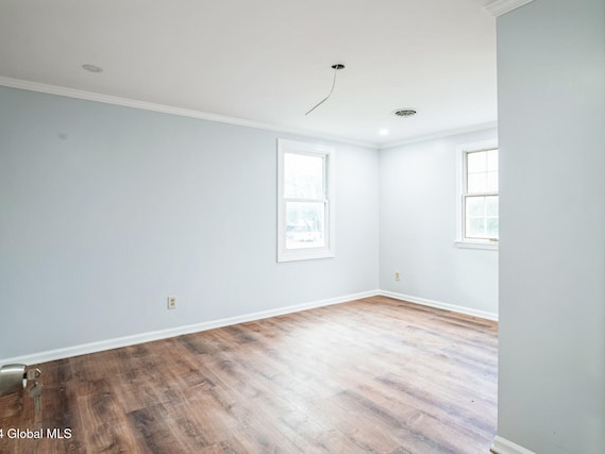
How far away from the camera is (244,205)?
4350 mm

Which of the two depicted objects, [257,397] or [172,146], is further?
[172,146]

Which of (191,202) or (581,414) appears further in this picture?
(191,202)

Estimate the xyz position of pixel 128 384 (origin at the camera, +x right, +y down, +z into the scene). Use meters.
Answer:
(-1.34, 1.21, 2.75)

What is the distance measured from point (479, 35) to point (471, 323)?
3187 millimetres

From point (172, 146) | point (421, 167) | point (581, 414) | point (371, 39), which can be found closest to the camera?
point (581, 414)

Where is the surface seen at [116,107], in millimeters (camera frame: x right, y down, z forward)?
(-1842, -1180, 3540)

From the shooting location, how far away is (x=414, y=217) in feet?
17.3

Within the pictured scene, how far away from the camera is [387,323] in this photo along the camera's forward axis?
4.25 m

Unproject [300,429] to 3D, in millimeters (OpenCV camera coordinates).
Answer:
(-12, 1221, 2151)

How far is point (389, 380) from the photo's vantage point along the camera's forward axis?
2797 mm

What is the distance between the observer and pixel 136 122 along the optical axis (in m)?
3.65

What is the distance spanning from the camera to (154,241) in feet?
12.3

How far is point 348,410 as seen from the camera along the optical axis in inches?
92.5

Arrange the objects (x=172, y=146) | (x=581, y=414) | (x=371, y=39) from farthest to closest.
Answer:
(x=172, y=146)
(x=371, y=39)
(x=581, y=414)

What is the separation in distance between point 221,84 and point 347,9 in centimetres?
149

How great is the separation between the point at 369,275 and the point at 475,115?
9.18 ft

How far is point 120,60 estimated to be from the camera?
2.68m

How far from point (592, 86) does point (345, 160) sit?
388cm

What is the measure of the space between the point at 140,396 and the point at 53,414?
51cm

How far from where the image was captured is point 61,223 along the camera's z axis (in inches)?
128

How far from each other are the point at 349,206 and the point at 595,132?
3.93 m

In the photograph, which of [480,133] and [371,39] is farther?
[480,133]
